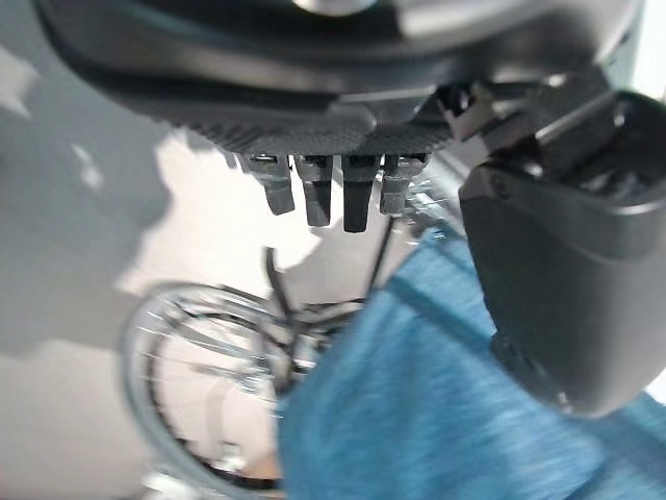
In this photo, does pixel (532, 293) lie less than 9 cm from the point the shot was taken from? Yes
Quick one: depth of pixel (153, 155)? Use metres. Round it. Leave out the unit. 0.54
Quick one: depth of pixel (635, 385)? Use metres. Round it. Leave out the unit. 0.07
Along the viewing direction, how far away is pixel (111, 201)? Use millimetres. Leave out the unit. 558
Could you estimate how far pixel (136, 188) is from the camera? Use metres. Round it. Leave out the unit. 0.56
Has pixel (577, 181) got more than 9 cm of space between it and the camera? No
